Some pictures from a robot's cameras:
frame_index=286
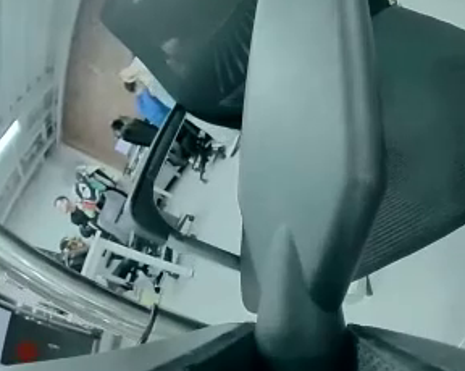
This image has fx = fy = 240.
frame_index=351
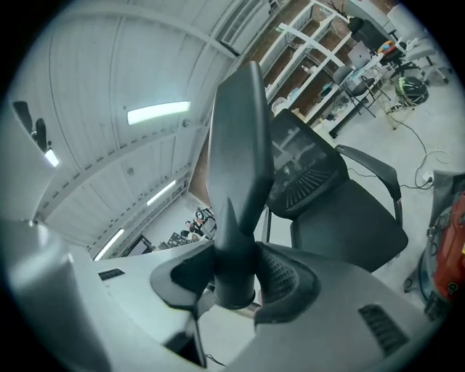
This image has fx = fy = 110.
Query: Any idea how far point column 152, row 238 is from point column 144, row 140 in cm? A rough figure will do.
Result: About 418 cm, straight-line.
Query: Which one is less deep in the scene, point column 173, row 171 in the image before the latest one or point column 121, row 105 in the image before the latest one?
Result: Pretty sure it's point column 121, row 105 in the image before the latest one.
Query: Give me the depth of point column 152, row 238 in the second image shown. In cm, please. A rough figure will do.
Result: 391 cm.
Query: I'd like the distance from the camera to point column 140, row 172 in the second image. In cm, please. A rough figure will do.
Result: About 235 cm.
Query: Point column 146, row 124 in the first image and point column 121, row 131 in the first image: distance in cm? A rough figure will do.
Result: 26 cm or so.
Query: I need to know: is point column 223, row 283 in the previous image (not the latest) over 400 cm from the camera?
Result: Nope.
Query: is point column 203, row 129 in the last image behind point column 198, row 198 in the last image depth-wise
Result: Nope.
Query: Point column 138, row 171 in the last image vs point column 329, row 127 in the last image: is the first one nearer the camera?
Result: Nope.
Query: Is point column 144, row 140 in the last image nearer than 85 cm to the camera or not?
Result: Nope.
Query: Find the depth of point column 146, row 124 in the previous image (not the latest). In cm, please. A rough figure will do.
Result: The depth is 265 cm.
